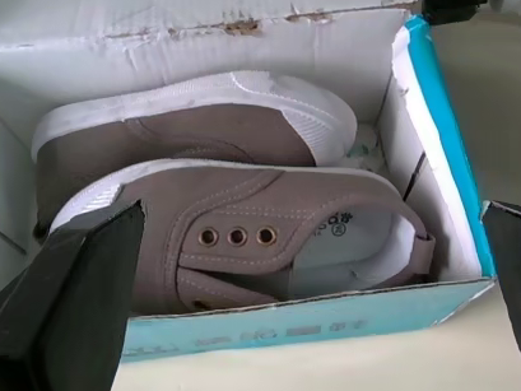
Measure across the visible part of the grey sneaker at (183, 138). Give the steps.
Actual size ≈ 14.3 cm
Endpoints: (37, 174), (342, 100)
Size in pixels = sqrt((342 - 37)^2 + (174 - 100)^2) = 314 px
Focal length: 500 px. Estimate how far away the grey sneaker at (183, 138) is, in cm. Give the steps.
Depth = focal length * actual size / size in pixels = 500 * 14.3 / 314 = 22.8 cm
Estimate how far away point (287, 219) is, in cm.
19.5
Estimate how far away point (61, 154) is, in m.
0.227
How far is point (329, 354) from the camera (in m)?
0.232
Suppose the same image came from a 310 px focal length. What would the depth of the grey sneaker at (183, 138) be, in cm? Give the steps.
Depth = focal length * actual size / size in pixels = 310 * 14.3 / 314 = 14.1 cm
